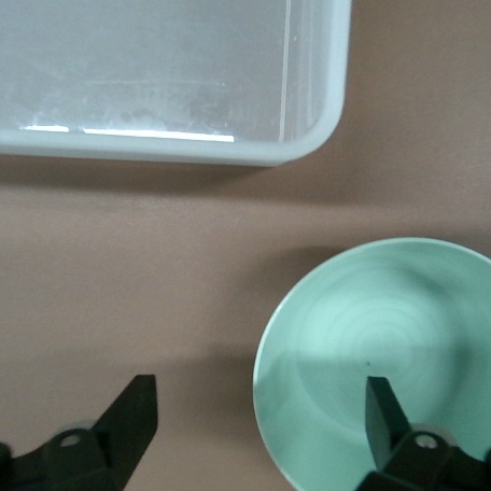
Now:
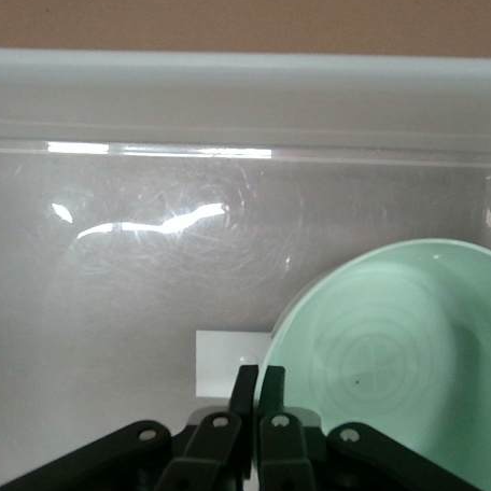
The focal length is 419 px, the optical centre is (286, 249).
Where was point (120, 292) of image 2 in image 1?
out of view
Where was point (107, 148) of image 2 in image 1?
out of view
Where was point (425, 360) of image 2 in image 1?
out of view
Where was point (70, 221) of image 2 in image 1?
out of view
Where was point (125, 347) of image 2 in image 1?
out of view
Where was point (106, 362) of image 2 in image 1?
out of view
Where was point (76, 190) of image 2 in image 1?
out of view
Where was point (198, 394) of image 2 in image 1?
out of view
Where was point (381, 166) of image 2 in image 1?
out of view
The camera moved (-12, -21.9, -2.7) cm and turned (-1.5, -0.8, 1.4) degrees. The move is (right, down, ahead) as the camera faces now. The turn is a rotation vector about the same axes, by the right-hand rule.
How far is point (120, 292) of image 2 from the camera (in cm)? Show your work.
Match in image 1: out of view, so can't triangulate
Depth: about 20.6 cm
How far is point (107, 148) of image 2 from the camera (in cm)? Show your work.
Match in image 1: out of view, so can't triangulate
Depth: about 19.7 cm
